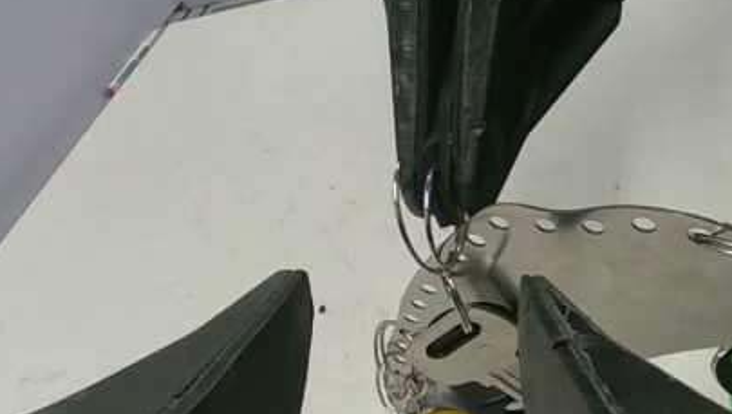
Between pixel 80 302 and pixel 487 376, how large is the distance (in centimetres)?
54.0

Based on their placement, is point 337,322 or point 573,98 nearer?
point 337,322

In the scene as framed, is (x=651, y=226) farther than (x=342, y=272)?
No

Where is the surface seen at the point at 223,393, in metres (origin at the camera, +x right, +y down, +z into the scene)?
(-0.016, 0.022, 0.093)

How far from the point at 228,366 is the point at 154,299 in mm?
528

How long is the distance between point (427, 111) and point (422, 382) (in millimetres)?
60

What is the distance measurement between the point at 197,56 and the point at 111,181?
0.19m

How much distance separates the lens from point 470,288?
0.522ft

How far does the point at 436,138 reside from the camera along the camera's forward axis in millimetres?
158

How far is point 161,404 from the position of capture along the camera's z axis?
8.6 centimetres

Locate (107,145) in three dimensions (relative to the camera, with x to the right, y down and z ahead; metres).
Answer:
(-0.259, -0.063, 0.819)

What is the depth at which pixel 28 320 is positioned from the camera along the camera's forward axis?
2.162ft

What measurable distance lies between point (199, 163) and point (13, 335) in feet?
0.67

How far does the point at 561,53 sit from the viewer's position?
18.1 cm

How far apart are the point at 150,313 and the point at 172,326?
3.0 centimetres

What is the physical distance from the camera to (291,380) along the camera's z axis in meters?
0.13

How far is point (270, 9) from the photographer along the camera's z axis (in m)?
0.88

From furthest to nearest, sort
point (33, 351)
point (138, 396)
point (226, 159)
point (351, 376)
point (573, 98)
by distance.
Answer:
point (226, 159) → point (33, 351) → point (573, 98) → point (351, 376) → point (138, 396)

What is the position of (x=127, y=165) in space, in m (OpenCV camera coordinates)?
(-0.225, -0.040, 0.769)

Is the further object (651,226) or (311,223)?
(311,223)

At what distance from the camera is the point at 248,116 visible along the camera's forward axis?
2.404 ft

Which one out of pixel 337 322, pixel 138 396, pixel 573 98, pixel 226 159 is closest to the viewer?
pixel 138 396

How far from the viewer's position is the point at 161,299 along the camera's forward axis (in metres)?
0.60
